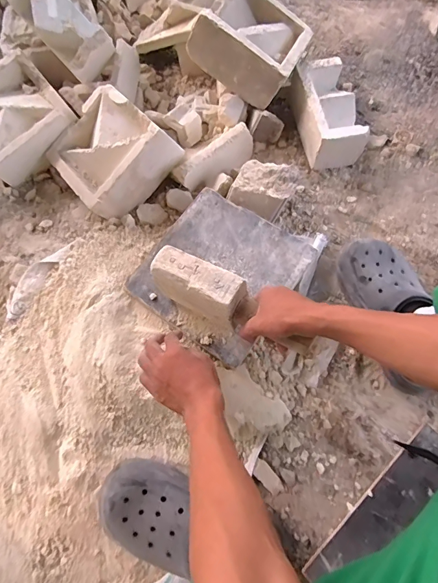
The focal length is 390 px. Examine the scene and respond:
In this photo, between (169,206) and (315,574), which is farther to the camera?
(169,206)

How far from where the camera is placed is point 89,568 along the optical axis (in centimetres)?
57.8

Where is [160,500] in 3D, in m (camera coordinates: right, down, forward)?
(-0.078, 0.277, 0.533)

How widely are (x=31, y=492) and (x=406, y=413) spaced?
0.59 metres

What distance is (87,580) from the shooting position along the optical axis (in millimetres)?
576

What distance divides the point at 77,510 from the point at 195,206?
1.695 feet

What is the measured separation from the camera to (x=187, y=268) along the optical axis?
547 mm

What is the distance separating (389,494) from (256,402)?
0.21m

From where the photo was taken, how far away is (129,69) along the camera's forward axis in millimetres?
805

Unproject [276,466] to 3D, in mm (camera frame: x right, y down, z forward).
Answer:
(90, 273, 622)

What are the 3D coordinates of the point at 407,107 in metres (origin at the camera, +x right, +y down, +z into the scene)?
(0.416, -0.407, 0.821)

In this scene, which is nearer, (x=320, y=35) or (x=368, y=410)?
(x=368, y=410)

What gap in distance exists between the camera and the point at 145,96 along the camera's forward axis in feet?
2.86

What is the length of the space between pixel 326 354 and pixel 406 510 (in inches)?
9.62

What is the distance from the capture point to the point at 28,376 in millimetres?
641

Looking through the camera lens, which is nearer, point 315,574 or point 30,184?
point 315,574

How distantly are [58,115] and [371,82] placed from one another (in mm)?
682

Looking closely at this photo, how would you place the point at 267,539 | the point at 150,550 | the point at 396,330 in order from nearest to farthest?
the point at 267,539 → the point at 396,330 → the point at 150,550

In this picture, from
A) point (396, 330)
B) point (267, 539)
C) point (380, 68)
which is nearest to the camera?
point (267, 539)

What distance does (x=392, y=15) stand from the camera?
0.91 m

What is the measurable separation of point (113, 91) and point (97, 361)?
1.656 feet

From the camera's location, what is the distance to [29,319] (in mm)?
698

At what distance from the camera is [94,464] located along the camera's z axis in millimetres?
587
